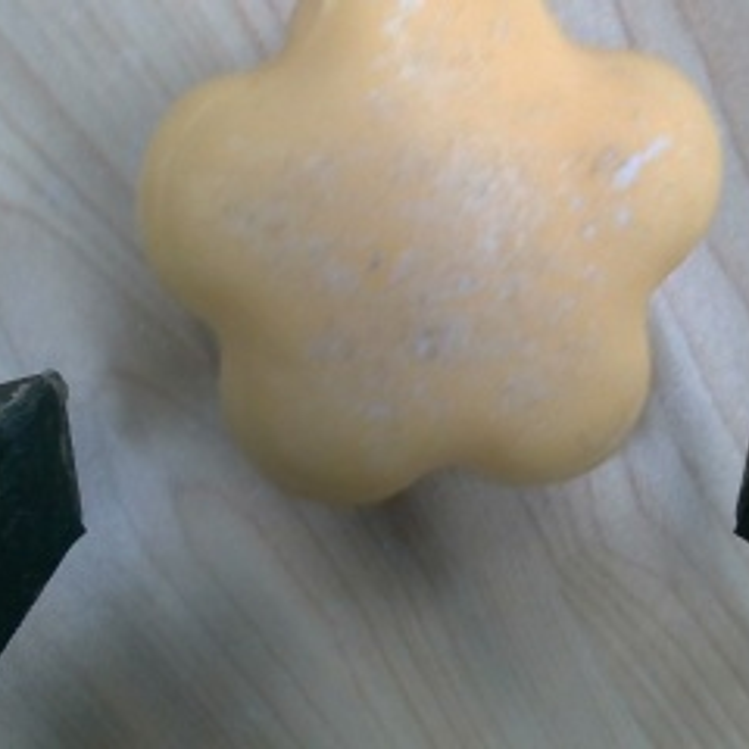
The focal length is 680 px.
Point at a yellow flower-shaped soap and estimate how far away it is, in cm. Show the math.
Position in the image: (429, 198)
Opposite edges: (148, 251), (685, 251)
Size in pixels = 685 - 148 = 537 px
Real size ≈ 5.8 cm
Depth = focal length * real size / size in pixels = 680 * 5.8 / 537 = 7.3 cm
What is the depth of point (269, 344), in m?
0.072
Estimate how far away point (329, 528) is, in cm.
11.2
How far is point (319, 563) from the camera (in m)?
0.114
